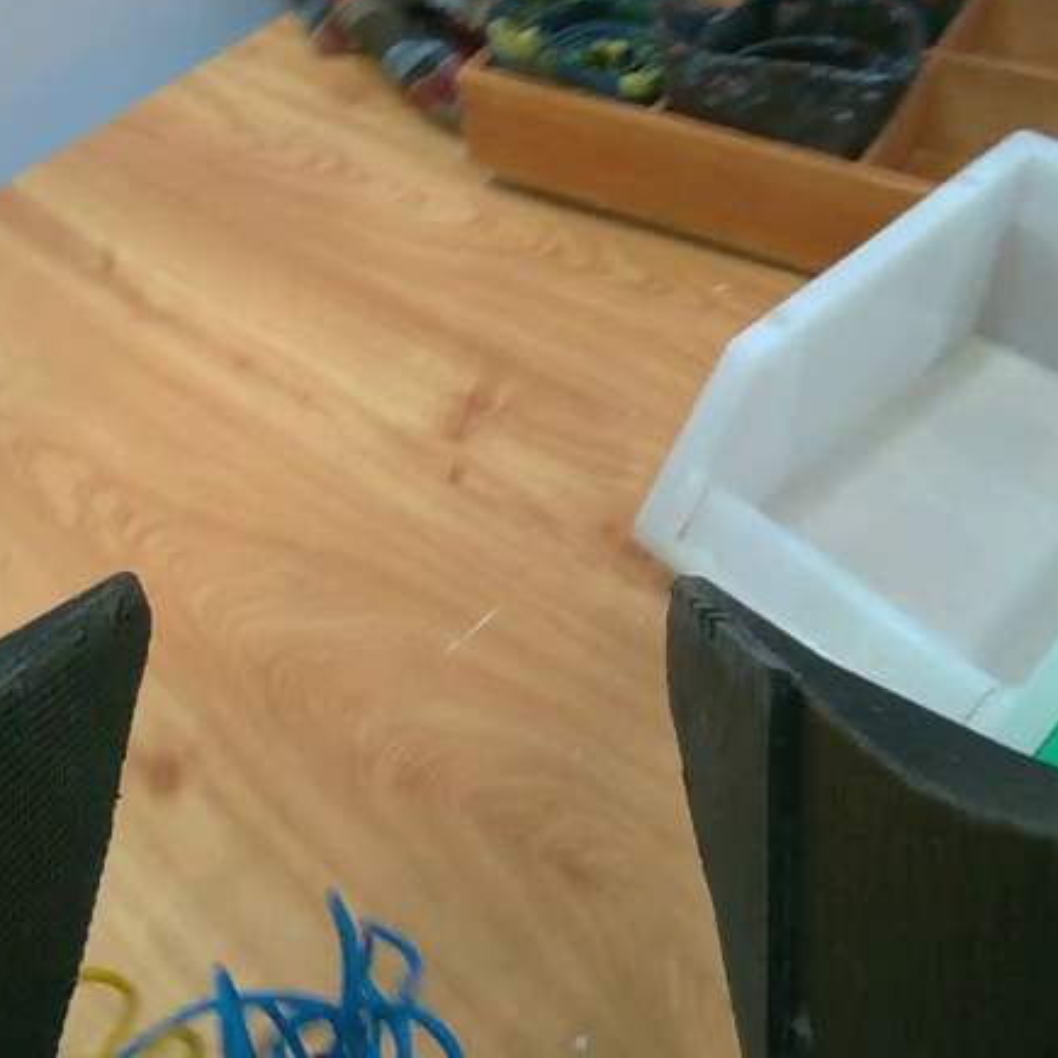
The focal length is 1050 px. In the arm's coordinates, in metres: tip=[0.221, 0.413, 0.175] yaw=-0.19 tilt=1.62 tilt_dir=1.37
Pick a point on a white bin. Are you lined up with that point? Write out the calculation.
White bin: at (986, 431)
Where the gripper would land, going straight down: (514, 973)
Gap right in the image ≈ 0.170 m
Gap up in the image ≈ 0.165 m
Image right, in the arm's axes = (cos(yaw), sin(yaw)) = (cos(-0.19), sin(-0.19)) = (0.982, -0.189)
Image up, in the arm's axes = (-sin(yaw), cos(yaw)) = (0.189, 0.982)
Move = gap right × image right + gap up × image up = 0.170 × (0.982, -0.189) + 0.165 × (0.189, 0.982) = (0.198, 0.130) m
Goal = tip + move = (0.221, 0.413) + (0.198, 0.130) = (0.419, 0.543) m
Length of the move = √(0.198² + 0.130²) = 0.237 m
Lined up (within 0.02 m)? 0.237 ≥ 0.02, so no
